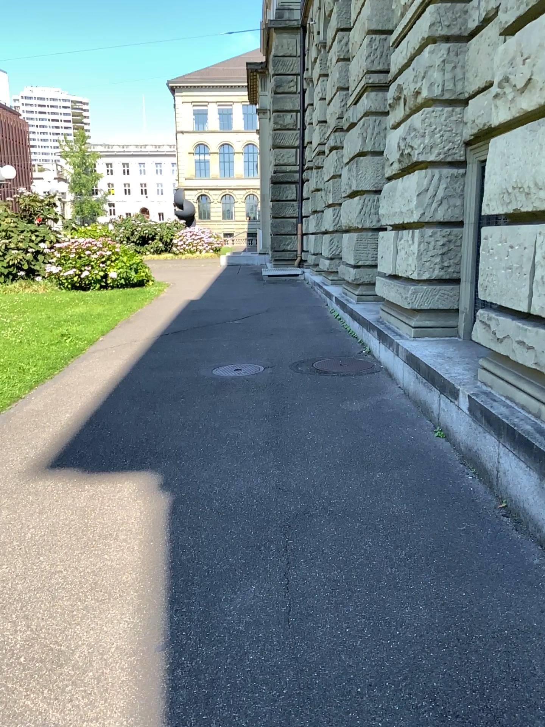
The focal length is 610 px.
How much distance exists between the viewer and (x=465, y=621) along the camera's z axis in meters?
2.25

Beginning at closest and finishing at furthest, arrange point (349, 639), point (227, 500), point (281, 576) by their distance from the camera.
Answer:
point (349, 639)
point (281, 576)
point (227, 500)

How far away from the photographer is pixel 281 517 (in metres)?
3.15

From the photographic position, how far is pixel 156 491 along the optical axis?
3510mm

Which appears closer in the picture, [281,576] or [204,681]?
[204,681]

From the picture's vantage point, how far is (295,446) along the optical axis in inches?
162

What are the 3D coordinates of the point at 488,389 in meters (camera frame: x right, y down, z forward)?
(1.30, 0.20, 3.62)

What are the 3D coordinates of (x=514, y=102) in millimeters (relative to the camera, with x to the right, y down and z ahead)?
(1290, -1347, 3221)

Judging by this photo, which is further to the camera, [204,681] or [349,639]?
[349,639]

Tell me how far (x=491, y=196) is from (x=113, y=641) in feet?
9.66

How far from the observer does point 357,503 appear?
128 inches

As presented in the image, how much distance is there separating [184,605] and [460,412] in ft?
7.37

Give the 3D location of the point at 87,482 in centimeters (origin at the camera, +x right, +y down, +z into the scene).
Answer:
(-110, 77, 364)

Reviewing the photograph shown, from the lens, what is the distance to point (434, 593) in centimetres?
243

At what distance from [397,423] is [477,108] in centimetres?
252

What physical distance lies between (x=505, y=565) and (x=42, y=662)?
188 centimetres

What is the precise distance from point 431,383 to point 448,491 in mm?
1539

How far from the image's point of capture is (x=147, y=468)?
3.84 metres

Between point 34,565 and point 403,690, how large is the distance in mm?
1718

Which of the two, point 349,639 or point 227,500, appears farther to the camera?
point 227,500

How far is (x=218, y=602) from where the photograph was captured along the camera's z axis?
2.46m

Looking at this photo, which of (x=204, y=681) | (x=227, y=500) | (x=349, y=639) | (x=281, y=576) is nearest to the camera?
(x=204, y=681)

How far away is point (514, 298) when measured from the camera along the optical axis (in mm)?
3328
